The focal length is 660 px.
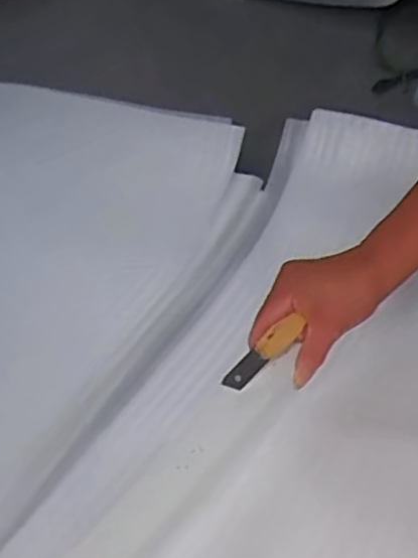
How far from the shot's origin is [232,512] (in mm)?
525

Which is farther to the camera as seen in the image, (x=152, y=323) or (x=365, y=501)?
(x=152, y=323)

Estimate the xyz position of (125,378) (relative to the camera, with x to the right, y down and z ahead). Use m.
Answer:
(-0.085, 0.101, 0.677)

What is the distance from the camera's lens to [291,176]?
824 millimetres

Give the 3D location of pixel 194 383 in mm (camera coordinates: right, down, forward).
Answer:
(-14, 103, 655)

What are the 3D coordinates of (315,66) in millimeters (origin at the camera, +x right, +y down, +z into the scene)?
(229, -454, 1403)

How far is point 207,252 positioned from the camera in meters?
0.81

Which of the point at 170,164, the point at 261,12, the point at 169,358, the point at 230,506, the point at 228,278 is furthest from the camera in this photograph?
the point at 261,12

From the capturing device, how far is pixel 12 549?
533mm

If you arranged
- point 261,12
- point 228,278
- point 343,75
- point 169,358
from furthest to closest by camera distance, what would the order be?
point 261,12 → point 343,75 → point 228,278 → point 169,358

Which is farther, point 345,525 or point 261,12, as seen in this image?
point 261,12

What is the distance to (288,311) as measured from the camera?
22.36 inches

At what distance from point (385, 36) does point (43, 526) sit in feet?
4.19

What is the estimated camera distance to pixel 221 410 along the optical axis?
568 millimetres

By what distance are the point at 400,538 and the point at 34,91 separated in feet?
2.53

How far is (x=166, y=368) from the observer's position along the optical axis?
2.244 feet

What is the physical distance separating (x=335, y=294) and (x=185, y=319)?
0.23 meters

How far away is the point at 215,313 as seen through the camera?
0.74m

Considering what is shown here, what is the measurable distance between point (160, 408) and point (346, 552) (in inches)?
8.37

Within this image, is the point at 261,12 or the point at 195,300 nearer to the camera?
the point at 195,300

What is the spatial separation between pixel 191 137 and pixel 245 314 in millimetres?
279

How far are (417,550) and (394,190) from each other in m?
0.43

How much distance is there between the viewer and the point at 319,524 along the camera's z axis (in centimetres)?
52.7
